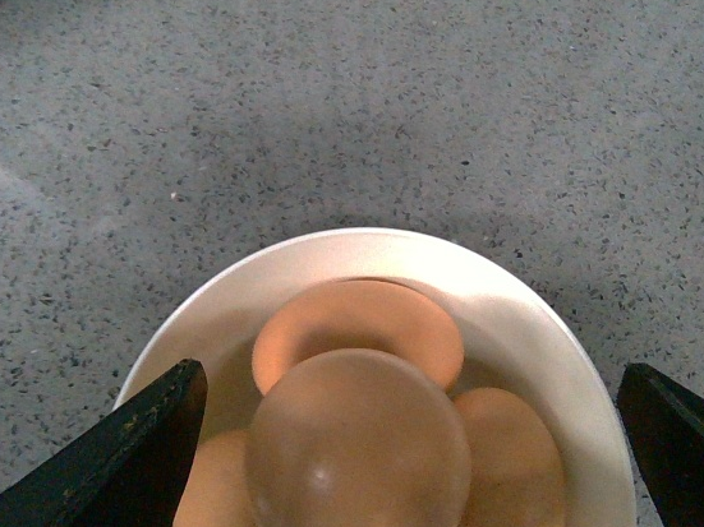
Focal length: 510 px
[request] Which is closer to the camera if you compare pixel [406, 416] and pixel [312, 110]?
(A) pixel [312, 110]
(B) pixel [406, 416]
[reply] (B)
[request] Which is closer to the camera if you compare pixel [114, 249] and pixel [459, 512]?
(A) pixel [459, 512]
(B) pixel [114, 249]
[reply] (A)
[request] Which is closer to the camera if you compare pixel [695, 357] and pixel [35, 47]?
(A) pixel [35, 47]
(B) pixel [695, 357]
[reply] (B)
[request] Does pixel [507, 328] lie beyond 30 centimetres of the camera?
(A) No
(B) Yes
[reply] (A)
[request] Please estimate how far pixel [35, 47] lies from pixel [459, 512].
(A) 105.2 centimetres
(B) 50.9 centimetres
(C) 24.6 centimetres
(D) 11.9 centimetres
[reply] (C)
[request] If you measured straight from pixel [312, 110] to pixel [695, 357] with a ruler, what would you get?
(A) 35.3 centimetres
(B) 7.5 centimetres
(C) 16.3 centimetres
(D) 3.5 centimetres
[reply] (C)
